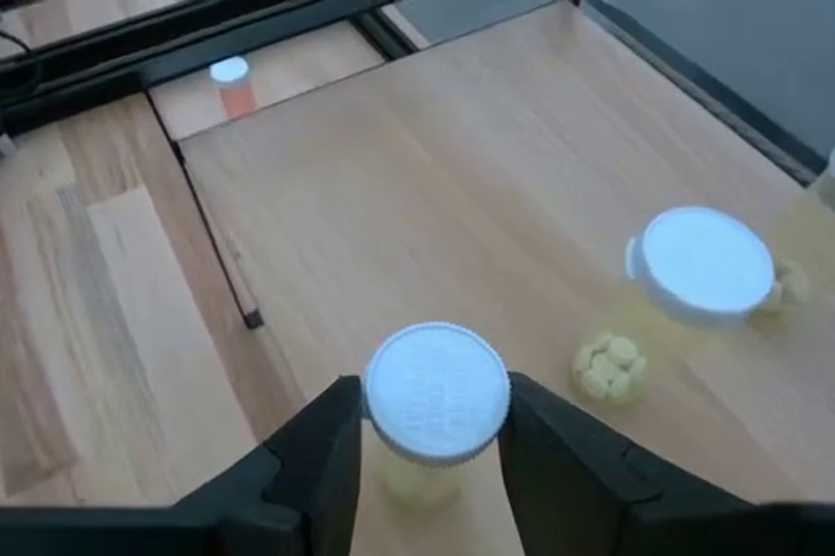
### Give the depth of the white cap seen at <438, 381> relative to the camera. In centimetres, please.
10.0 centimetres.

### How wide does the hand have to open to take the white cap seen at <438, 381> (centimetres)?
2.6 centimetres.

